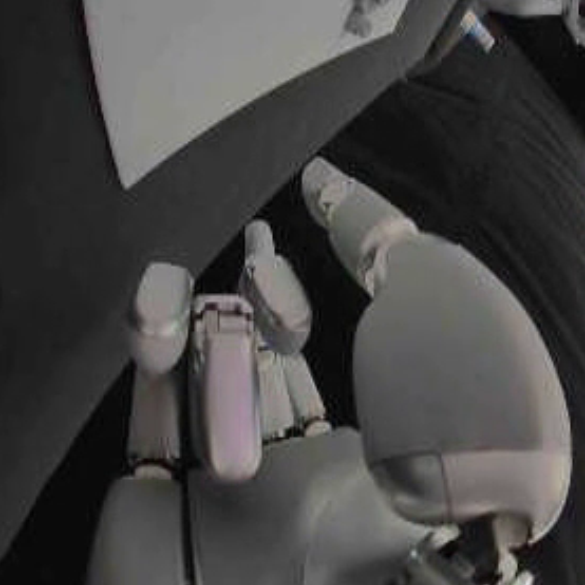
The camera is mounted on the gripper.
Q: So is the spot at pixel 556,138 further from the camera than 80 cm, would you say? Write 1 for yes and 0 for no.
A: 1
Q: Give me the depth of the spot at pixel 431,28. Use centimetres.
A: 37.1
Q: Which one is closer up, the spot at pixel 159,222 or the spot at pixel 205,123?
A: spot at pixel 205,123
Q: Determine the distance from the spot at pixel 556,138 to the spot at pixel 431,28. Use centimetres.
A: 189.5
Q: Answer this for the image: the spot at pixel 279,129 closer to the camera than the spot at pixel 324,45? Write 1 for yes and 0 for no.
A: 0
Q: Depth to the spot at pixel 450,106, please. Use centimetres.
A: 109.1
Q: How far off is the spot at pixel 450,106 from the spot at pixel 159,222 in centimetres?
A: 139.9
